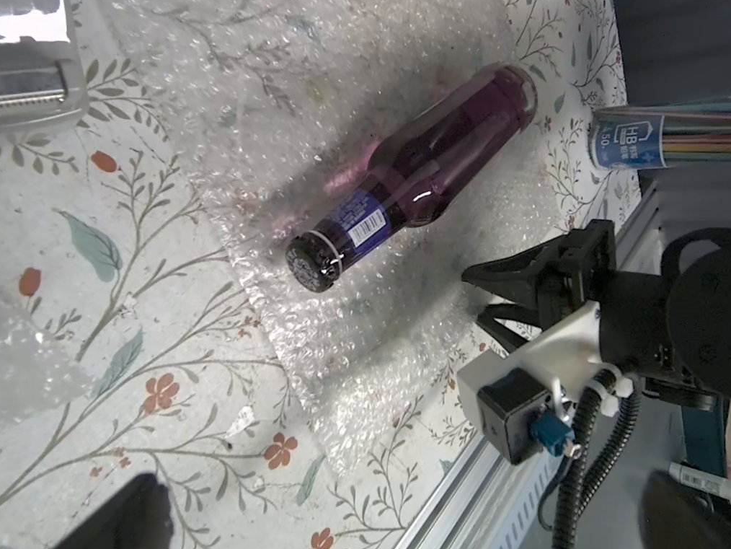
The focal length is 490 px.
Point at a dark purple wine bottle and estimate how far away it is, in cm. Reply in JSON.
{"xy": [416, 175], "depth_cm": 25.6}
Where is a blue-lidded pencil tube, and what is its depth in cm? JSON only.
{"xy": [711, 134], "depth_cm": 46.2}
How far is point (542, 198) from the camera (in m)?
0.46
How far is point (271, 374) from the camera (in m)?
0.25
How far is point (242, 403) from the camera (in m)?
0.24
